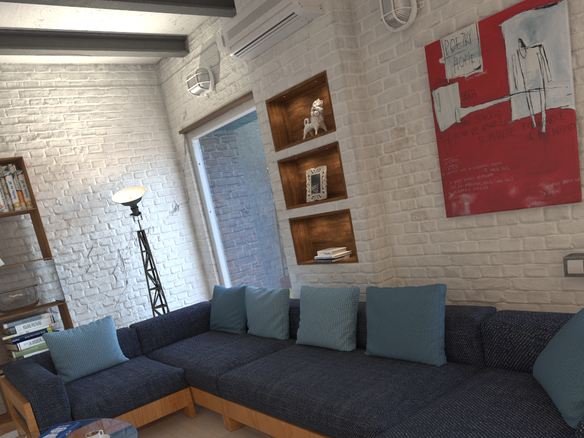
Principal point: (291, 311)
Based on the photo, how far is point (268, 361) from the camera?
3.20 meters

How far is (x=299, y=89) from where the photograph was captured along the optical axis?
3469 millimetres

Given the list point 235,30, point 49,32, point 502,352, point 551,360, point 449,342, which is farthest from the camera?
point 49,32

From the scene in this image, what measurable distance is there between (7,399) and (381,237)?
3035mm

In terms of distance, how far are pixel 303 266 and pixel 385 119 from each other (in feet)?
4.13

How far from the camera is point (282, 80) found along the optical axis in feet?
11.5

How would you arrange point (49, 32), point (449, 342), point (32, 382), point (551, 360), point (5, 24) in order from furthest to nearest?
point (49, 32)
point (5, 24)
point (32, 382)
point (449, 342)
point (551, 360)

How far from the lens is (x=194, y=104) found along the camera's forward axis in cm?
479

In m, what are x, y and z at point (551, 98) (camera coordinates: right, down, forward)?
(1.21, -1.00, 2.33)

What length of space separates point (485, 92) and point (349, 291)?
1300 millimetres

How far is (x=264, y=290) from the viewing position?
3.91 m

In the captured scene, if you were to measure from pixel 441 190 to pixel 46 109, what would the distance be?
3.72 meters

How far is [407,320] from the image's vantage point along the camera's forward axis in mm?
2646

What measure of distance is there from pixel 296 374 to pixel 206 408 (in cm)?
124

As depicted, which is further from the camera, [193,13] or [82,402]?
[193,13]

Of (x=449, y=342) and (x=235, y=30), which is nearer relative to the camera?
(x=449, y=342)

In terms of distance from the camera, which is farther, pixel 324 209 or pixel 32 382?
pixel 324 209

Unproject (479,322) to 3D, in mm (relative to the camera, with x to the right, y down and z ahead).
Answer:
(949, 55, 2520)

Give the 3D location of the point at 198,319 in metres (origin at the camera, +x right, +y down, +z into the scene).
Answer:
(-0.84, 0.07, 4.47)

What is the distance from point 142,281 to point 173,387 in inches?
79.4

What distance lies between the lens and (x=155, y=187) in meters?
5.23

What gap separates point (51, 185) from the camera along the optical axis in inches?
182

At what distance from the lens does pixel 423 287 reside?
103 inches
